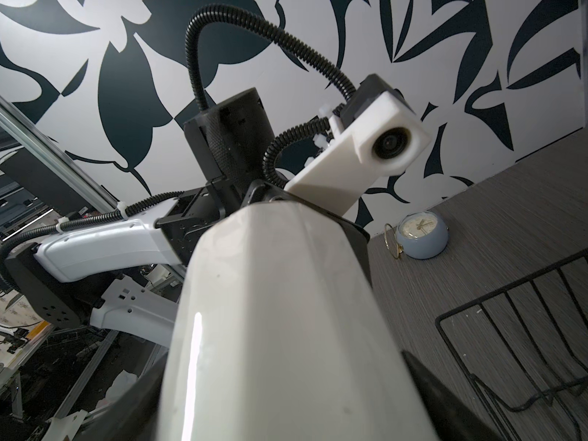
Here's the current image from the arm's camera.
side shift to align with the small round clock at (422, 230): 25.6 centimeters right
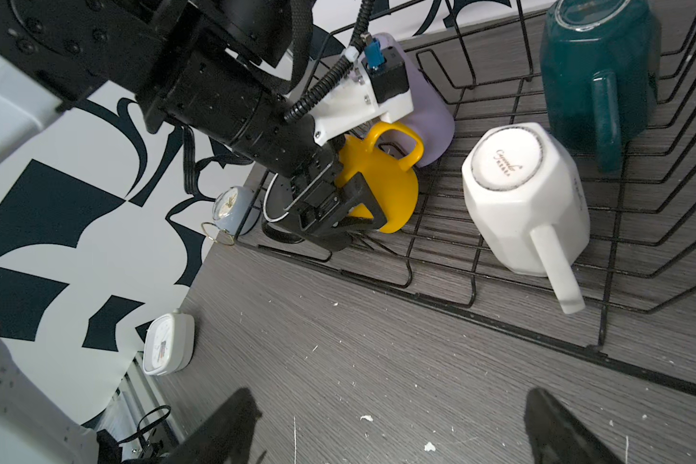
side shift to align with the lilac tumbler at (429, 119): 4.6 centimeters right
